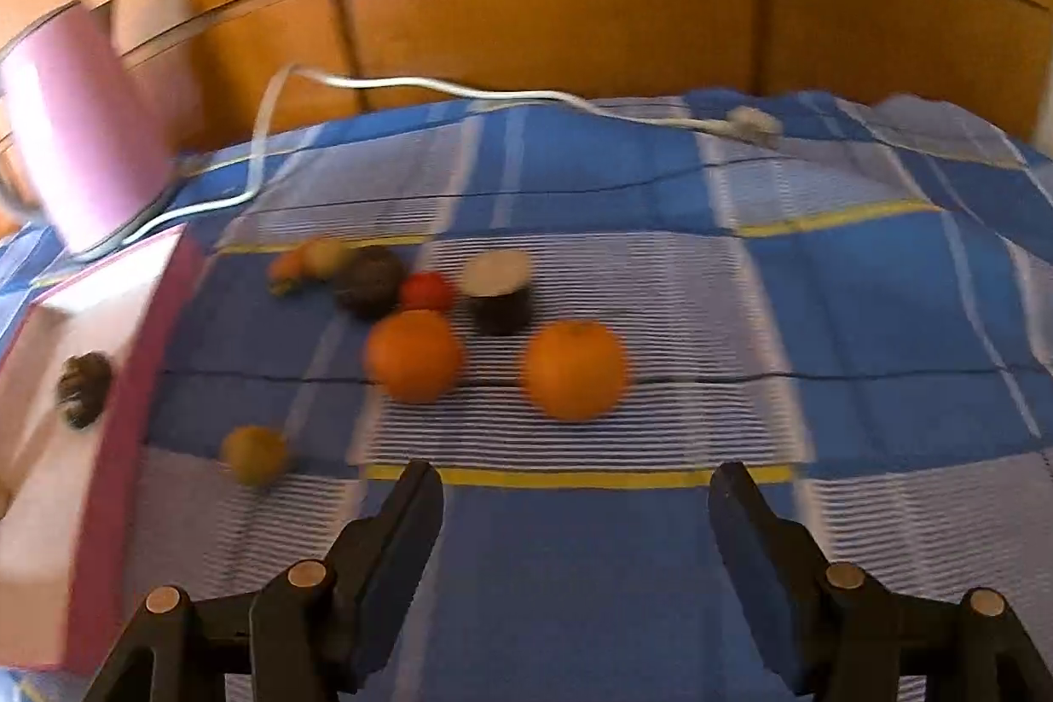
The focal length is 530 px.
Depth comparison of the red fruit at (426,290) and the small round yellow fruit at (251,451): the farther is the red fruit.
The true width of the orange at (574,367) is 3.9 cm.
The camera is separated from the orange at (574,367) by 18.2 cm.
